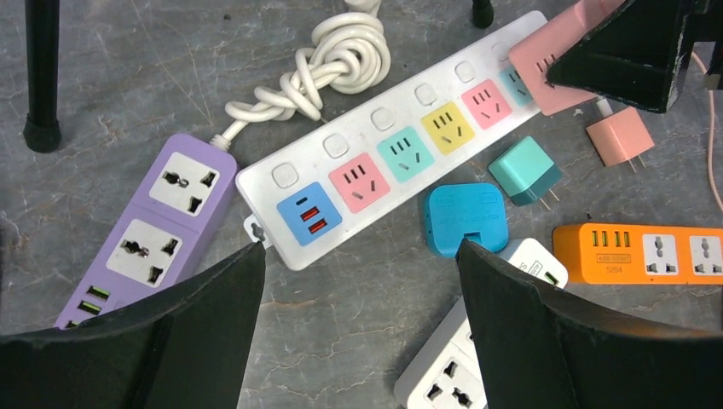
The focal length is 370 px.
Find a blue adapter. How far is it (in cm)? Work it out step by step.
Pixel: (465, 215)
Edge pixels: (425, 223), (505, 215)
Span in pixels = sqrt((505 - 425)^2 + (223 - 215)^2) = 80 px
Physical span: about 6.7 cm
Depth = focal length * physical span / span in pixels = 370 * 6.7 / 80 = 31.0 cm
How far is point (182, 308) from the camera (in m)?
0.08
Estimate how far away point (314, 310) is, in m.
0.27
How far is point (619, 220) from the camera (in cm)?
34.0
